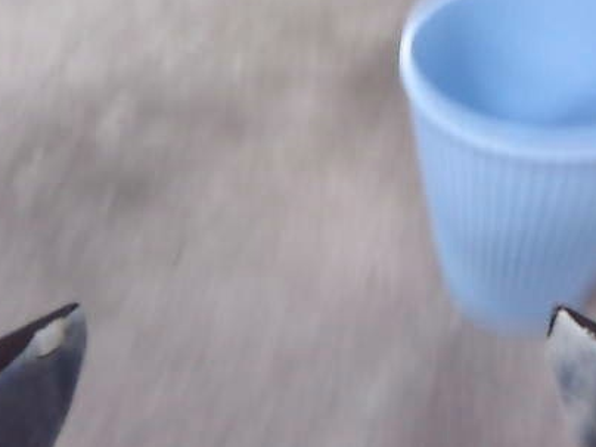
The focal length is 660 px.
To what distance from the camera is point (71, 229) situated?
31.4 cm

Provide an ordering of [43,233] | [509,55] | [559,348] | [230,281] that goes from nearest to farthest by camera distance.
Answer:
[559,348]
[509,55]
[230,281]
[43,233]

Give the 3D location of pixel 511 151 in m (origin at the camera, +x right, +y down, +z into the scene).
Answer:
(0.055, -0.019, 0.169)

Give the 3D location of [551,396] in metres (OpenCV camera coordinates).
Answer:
(0.089, 0.061, 0.235)

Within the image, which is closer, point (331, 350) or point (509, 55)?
point (509, 55)

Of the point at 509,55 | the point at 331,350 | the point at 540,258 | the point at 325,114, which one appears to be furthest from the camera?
the point at 325,114

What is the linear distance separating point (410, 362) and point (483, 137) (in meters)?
0.107

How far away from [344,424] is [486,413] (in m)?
0.050

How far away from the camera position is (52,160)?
0.346m

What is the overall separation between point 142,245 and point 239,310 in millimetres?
60

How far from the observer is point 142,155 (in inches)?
13.33

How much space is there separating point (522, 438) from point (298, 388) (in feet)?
0.262

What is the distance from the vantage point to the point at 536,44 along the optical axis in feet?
0.732

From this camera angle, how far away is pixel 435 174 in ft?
0.677

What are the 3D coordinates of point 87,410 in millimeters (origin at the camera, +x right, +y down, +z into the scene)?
(-79, 70, 256)

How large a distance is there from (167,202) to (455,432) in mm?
165

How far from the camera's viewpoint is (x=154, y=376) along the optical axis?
0.261 meters

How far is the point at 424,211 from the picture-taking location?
293 millimetres

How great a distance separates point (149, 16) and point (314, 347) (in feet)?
0.842

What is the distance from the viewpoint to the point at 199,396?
9.97 inches

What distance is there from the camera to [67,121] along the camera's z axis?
1.194 ft

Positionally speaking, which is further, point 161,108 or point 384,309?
point 161,108
